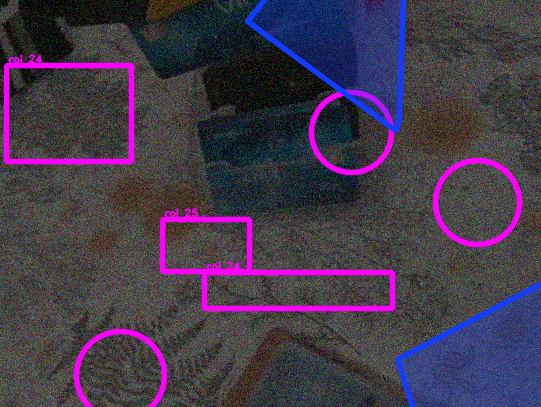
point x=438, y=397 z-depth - 31cm
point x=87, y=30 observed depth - 57cm
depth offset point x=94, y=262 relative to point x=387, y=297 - 8cm
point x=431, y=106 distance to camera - 40cm
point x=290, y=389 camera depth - 32cm
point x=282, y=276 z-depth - 37cm
